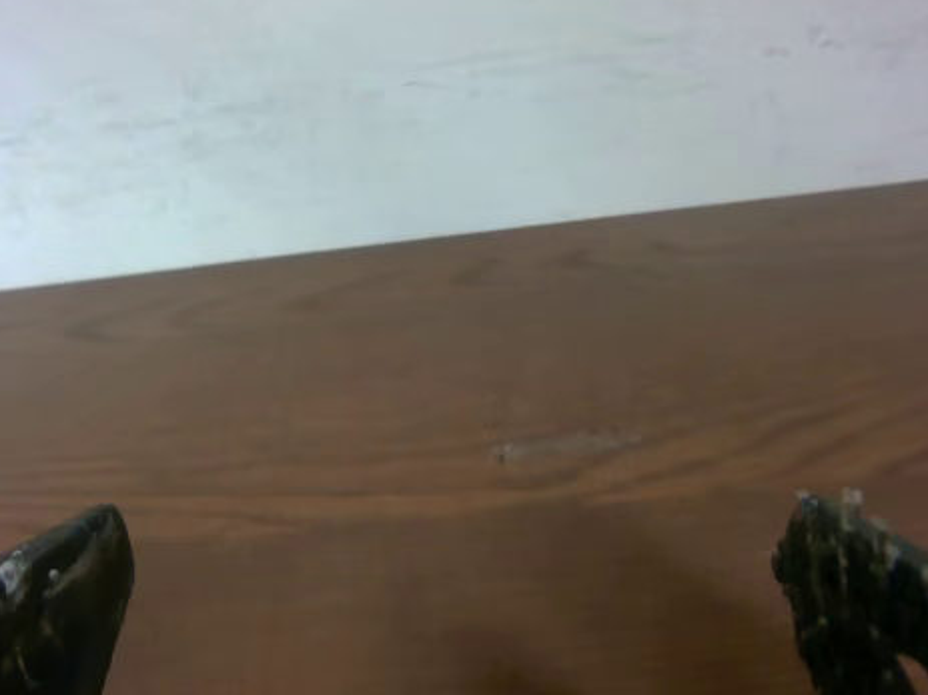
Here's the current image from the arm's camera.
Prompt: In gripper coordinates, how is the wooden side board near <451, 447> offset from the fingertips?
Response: 0.3 cm to the right, 13.6 cm down and 22.8 cm forward

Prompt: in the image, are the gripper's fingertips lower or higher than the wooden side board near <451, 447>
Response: lower

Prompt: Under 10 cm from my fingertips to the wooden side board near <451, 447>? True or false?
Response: false

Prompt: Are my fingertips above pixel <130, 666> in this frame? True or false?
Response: true

